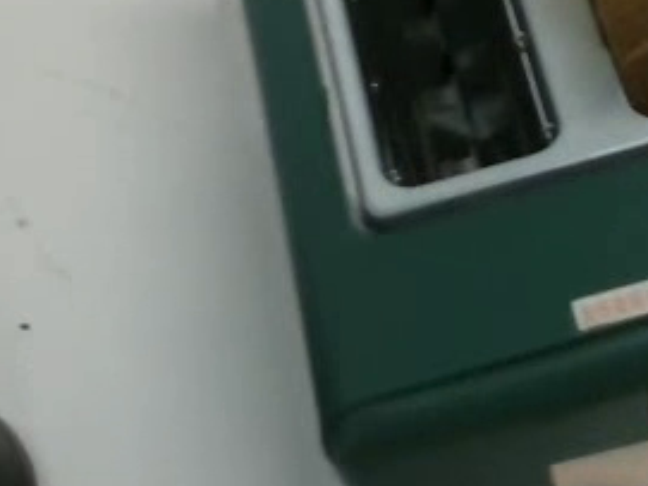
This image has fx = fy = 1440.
- Which is further into the scene, the toaster located at (x=517, y=288) or the spot at (x=154, y=49)?
- The spot at (x=154, y=49).
- Is the spot at (x=328, y=259) less than 20 centimeters out from the lens? Return a boolean.
- False
- Estimate depth: the spot at (x=477, y=434).
- 25.4 centimeters.
- If I'm looking through this camera, how far away is the spot at (x=460, y=441)?
- 25.5 centimeters.
- Depth of the spot at (x=632, y=197) from the viewer?
- 26.1 centimeters.
- Depth-wise, which is further back, the spot at (x=350, y=408) or the spot at (x=185, y=355)?
- The spot at (x=185, y=355).
- what is distance between the spot at (x=350, y=408) and the toaster located at (x=517, y=288)
- 3.7 centimeters.
- what is distance between the spot at (x=154, y=49) and the spot at (x=477, y=434)
- 31.1 centimeters.
